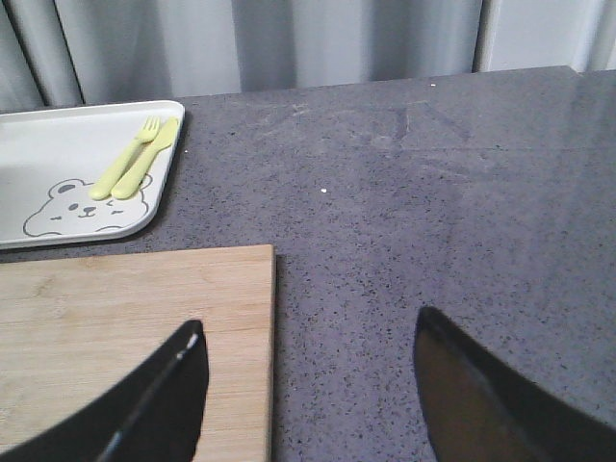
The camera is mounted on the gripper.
pixel (239, 172) depth value:
19.9 in
far object pixel (21, 153) vs pixel (488, 64):
pixel (488, 64)
pixel (59, 136) camera range:
23.1 in
distance camera to pixel (576, 157):
19.0 in
